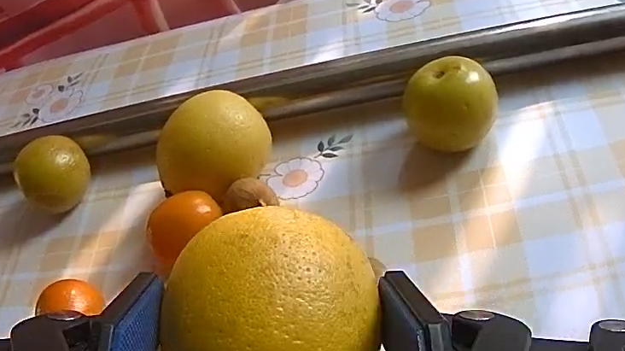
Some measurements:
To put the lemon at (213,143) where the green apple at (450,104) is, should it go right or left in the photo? Right.
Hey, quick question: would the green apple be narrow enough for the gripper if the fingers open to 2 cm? No.
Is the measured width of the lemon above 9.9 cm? No.
